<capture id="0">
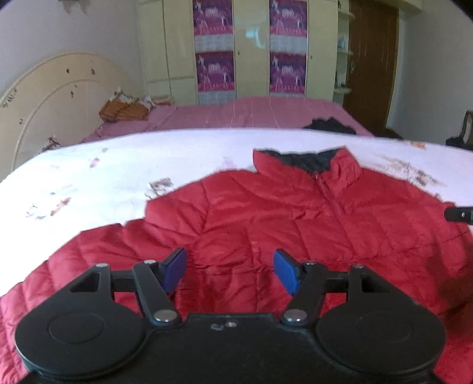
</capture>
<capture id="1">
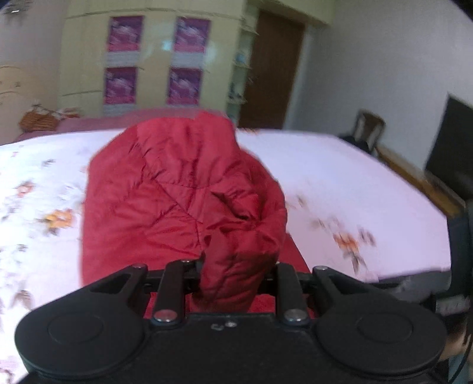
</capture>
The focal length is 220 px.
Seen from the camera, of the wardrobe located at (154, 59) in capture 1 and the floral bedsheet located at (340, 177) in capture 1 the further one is the wardrobe.
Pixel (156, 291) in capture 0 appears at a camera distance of 74 millimetres.
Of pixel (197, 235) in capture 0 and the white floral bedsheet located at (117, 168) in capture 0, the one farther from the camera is the white floral bedsheet located at (117, 168) in capture 0.
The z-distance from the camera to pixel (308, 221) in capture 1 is 381 millimetres.
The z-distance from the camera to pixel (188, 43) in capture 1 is 1937 millimetres.
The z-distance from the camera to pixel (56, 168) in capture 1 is 396 millimetres.
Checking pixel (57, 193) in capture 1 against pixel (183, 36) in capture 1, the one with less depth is pixel (57, 193) in capture 1.
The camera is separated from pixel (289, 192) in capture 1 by 462 millimetres.
